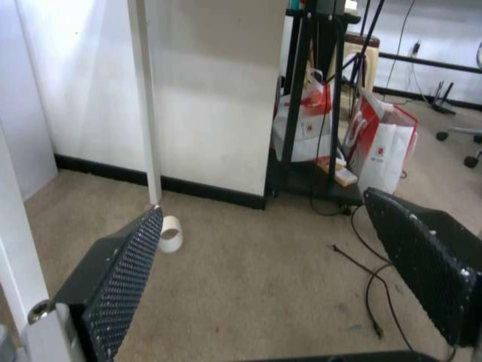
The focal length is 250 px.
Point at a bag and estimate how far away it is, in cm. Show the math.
Position in the image: (380, 137)
Opposite edges: (345, 135), (407, 155)
Size in pixels = sqrt((407 - 345)^2 + (155 - 135)^2) = 65 px
Real size ≈ 29.0 cm
Distance = focal length * real size / size in pixels = 250 * 29.0 / 65 = 111.5 cm
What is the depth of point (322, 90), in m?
0.977
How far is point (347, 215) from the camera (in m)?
1.003
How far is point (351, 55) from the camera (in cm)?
168.6
